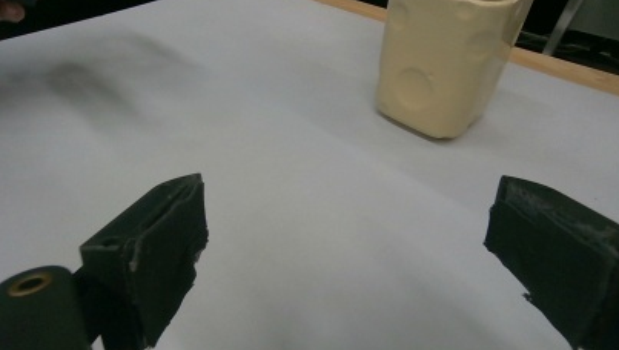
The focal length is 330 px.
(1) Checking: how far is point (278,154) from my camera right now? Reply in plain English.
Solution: The camera is 26.6 cm from point (278,154).
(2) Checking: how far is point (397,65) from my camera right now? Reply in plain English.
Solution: The camera is 25.4 cm from point (397,65).
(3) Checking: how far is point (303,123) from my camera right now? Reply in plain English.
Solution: The camera is 29.3 cm from point (303,123).
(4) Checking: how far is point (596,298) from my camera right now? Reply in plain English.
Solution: The camera is 6.1 cm from point (596,298).
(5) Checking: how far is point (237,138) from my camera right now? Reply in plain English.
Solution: The camera is 27.9 cm from point (237,138).
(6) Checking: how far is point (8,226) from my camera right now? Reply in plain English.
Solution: The camera is 21.9 cm from point (8,226).
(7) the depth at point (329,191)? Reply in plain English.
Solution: Point (329,191) sits about 23.8 cm away.
